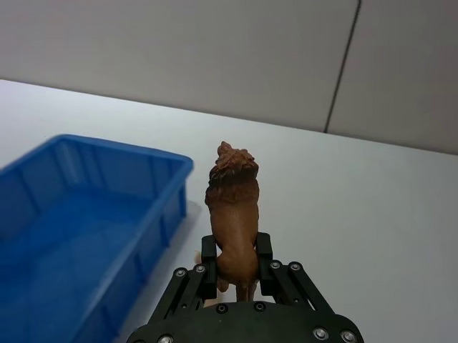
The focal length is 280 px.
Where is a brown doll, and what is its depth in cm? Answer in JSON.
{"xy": [232, 204], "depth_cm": 16.4}
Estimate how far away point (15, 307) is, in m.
0.239
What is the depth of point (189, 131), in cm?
50.4
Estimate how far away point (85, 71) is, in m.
0.596
